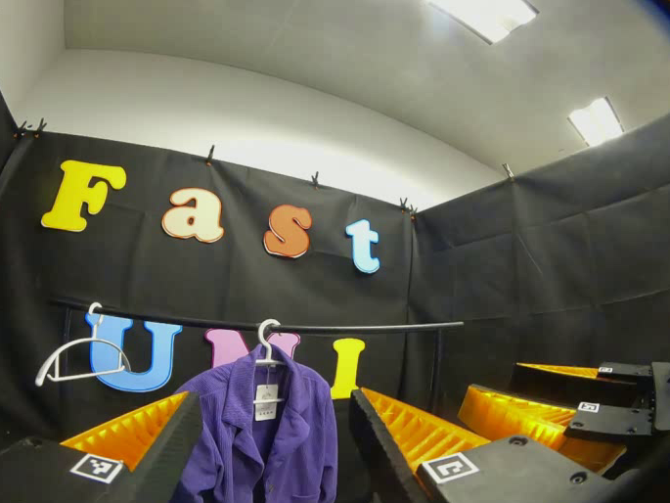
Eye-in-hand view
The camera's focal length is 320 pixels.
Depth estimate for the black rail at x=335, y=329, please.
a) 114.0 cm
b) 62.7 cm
b)
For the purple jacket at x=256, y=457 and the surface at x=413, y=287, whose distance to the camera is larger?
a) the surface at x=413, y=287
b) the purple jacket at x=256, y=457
a)
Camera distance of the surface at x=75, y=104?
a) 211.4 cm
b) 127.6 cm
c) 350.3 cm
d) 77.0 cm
b)
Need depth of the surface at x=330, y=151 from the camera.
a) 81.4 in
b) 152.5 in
a)
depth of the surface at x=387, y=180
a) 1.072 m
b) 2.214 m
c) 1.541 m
b)
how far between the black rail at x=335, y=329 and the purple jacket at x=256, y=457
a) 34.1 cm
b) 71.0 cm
a)
